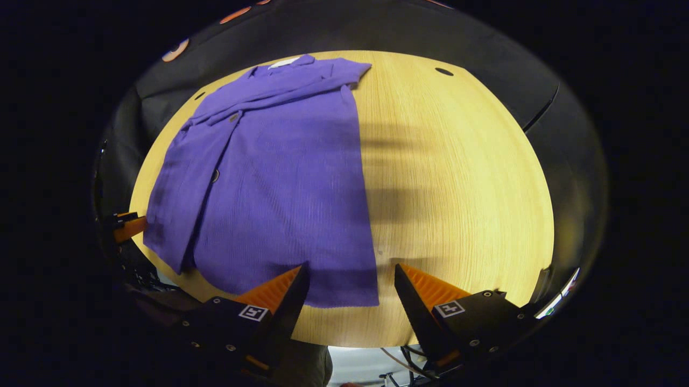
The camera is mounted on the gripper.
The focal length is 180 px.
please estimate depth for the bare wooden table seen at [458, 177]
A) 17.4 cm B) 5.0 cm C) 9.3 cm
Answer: A
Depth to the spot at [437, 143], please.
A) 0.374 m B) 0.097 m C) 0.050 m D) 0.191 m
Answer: D
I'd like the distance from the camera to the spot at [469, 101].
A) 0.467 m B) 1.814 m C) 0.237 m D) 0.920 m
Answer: C
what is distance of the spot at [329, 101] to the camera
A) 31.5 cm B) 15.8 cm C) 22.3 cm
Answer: C
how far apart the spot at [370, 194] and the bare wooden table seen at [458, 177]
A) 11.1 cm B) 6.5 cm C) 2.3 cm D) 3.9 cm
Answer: A
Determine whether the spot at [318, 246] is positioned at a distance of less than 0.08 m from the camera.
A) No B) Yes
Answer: A
